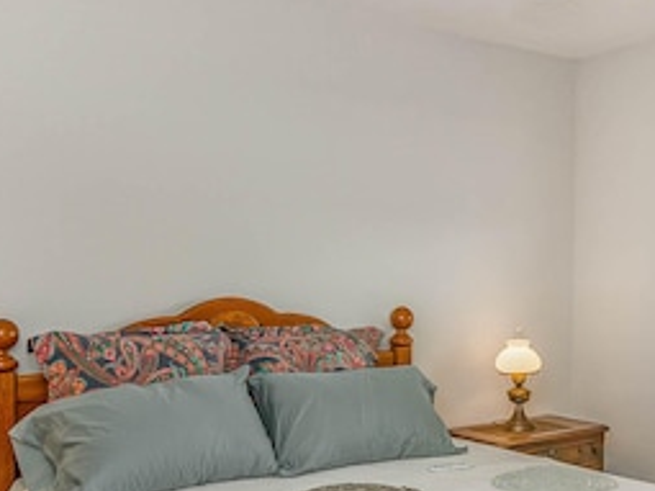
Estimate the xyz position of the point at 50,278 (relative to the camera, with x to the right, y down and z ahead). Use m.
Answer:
(-0.89, 0.12, 3.14)

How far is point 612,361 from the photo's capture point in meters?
4.03

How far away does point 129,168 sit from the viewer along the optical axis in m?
3.28

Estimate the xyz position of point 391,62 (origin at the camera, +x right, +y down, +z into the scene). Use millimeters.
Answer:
(287, -774, 3805)

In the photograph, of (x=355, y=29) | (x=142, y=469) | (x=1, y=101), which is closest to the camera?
(x=142, y=469)

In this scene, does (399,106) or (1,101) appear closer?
(1,101)

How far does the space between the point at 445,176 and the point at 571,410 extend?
4.45 feet

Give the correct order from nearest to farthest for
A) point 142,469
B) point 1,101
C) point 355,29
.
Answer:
point 142,469, point 1,101, point 355,29

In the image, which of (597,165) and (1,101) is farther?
(597,165)

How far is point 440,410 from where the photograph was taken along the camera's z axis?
3.89 m

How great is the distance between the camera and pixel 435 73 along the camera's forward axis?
12.9 feet

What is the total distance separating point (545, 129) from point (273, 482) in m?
2.33

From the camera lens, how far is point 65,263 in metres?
3.16

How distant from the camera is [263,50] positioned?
353cm

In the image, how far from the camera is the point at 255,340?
129 inches

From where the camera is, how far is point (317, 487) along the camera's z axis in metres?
2.65

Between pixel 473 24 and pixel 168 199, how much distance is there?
1.49m

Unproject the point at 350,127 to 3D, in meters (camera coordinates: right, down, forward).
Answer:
(0.11, -0.49, 3.71)

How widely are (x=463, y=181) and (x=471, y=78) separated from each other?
1.55 ft

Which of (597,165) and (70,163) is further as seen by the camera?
(597,165)

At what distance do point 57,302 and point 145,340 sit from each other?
322mm

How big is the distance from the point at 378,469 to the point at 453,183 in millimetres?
1559

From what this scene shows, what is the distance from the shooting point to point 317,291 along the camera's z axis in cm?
361
